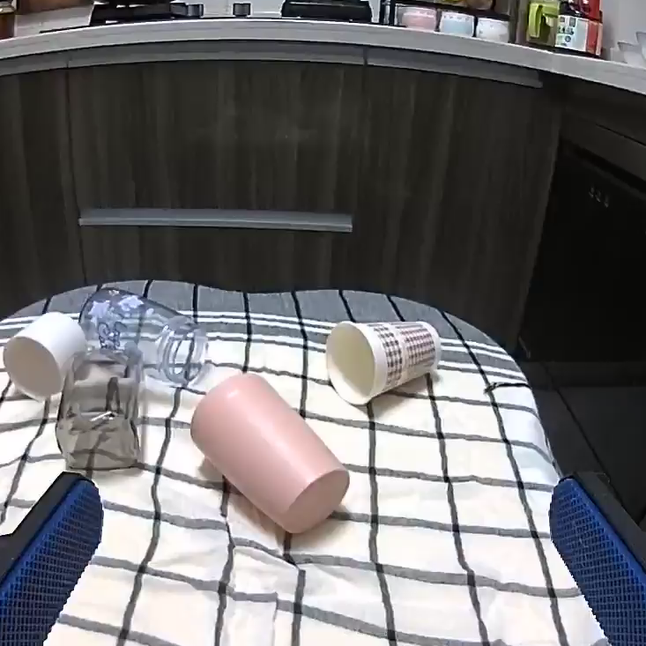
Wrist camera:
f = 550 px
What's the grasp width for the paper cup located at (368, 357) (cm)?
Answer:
Close to 6.1 cm.
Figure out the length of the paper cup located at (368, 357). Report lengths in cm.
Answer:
Approximately 10.4 cm.
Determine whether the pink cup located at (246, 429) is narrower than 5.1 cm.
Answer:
no
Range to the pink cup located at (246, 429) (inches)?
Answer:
14.3 in.
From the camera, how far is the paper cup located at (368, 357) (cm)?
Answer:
It's about 46.4 cm away.
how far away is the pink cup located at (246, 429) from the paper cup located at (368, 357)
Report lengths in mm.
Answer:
That's roughly 142 mm.
